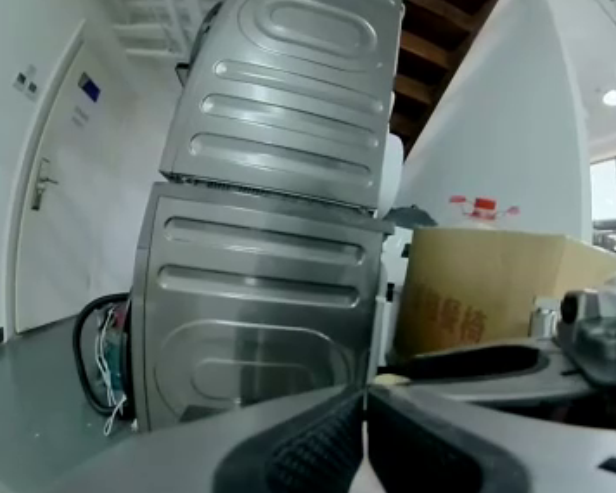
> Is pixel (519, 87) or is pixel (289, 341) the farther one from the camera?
pixel (519, 87)
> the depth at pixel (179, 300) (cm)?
about 50.0 centimeters
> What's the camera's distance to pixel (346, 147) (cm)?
about 55.8 centimeters
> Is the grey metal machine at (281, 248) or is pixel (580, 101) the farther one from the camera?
pixel (580, 101)
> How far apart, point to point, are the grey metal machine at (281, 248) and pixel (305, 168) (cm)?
about 17.3 centimeters
